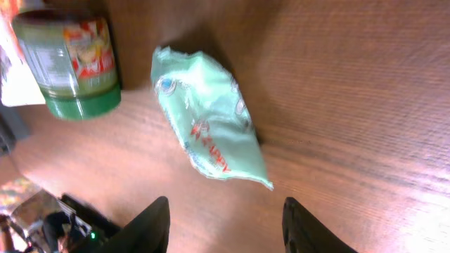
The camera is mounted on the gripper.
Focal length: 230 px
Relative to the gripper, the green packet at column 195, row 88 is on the left.
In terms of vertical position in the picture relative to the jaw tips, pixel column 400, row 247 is further down.
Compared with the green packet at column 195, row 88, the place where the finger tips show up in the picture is lower.
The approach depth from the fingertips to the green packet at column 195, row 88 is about 8.4 centimeters.
